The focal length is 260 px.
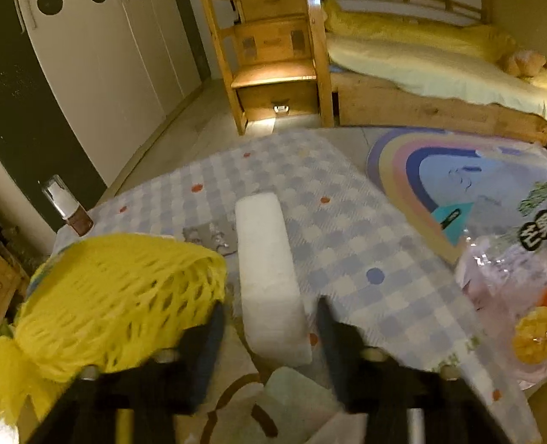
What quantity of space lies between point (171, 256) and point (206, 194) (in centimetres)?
18.3

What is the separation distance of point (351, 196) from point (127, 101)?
1505 millimetres

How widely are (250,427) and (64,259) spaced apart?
137 millimetres

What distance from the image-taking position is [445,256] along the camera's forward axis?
64.6cm

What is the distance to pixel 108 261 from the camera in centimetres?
11.9

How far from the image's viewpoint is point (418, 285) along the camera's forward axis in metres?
0.18

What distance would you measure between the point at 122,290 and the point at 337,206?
0.20 meters

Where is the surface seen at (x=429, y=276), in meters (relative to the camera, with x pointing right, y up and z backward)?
(0.128, -0.042, -0.184)

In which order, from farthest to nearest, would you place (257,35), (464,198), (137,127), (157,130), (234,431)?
1. (157,130)
2. (137,127)
3. (257,35)
4. (464,198)
5. (234,431)

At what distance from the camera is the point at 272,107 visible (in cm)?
133.6

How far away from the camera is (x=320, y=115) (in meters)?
1.23

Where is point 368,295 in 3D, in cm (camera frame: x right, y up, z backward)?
(7.2, -5.4, -18.3)

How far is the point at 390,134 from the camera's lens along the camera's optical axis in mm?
1120

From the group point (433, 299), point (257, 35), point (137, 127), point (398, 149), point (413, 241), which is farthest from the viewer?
point (137, 127)

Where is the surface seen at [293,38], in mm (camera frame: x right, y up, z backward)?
(115, 1033, -1205)

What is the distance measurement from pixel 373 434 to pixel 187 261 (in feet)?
0.38

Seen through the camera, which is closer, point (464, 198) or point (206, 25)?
point (464, 198)

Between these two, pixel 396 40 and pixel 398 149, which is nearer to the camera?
pixel 398 149

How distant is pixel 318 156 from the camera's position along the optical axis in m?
0.32

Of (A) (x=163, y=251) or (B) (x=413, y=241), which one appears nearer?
(A) (x=163, y=251)

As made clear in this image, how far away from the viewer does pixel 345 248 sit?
21.6 centimetres

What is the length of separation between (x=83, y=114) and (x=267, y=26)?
1052mm

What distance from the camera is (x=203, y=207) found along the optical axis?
28.7cm
